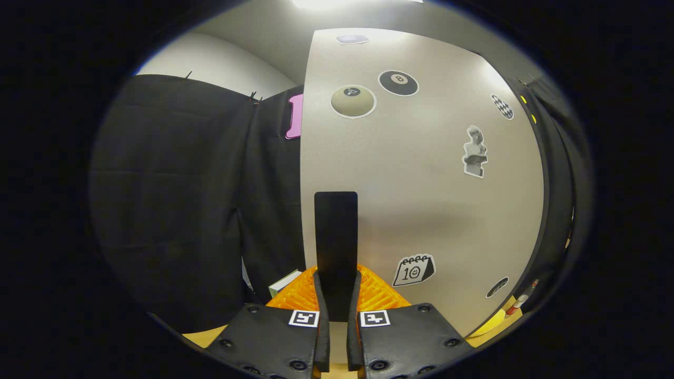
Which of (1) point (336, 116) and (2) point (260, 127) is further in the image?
(2) point (260, 127)

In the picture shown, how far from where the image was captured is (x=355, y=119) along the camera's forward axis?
14.6 centimetres

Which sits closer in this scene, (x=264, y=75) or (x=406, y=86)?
(x=406, y=86)

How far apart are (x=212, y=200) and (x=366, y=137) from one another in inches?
34.54

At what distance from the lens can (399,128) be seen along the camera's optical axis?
14.3 centimetres

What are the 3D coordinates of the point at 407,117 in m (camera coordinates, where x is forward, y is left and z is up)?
(0.142, -0.063, 0.087)

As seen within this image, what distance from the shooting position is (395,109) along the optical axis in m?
0.143

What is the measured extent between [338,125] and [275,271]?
854 millimetres

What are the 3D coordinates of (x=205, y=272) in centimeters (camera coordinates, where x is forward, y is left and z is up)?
(56.2, 66.9, -43.2)

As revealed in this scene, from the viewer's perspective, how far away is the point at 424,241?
14.1 cm

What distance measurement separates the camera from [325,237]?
11.4cm

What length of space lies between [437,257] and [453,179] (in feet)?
0.286

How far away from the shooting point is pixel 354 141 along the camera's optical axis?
14.6 cm

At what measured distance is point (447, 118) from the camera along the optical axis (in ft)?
0.449

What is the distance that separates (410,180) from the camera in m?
0.142

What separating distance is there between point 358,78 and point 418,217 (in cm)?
17.6

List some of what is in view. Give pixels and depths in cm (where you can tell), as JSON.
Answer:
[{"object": "flat black handle", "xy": [336, 231], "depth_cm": 11.4}, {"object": "shoe cabinet door", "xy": [420, 173]}, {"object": "small white box", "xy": [284, 283]}]

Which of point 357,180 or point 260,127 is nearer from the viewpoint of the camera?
point 357,180
